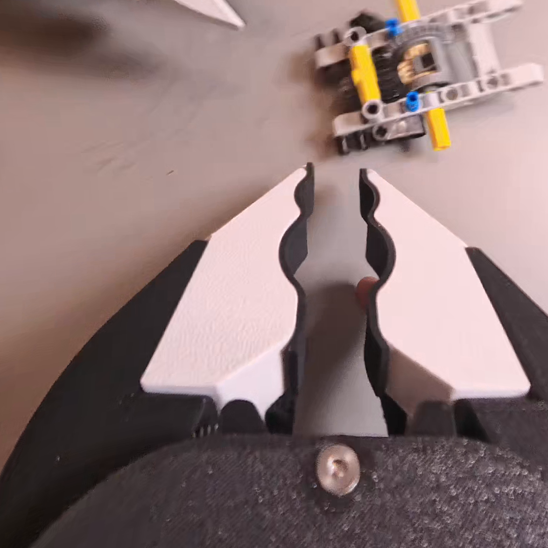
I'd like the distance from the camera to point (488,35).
12.7 cm
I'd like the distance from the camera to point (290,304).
8.1 cm
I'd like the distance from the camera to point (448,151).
14.8 cm
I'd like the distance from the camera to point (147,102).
19.4 cm
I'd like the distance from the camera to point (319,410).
17.0 cm
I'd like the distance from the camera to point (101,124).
20.2 cm
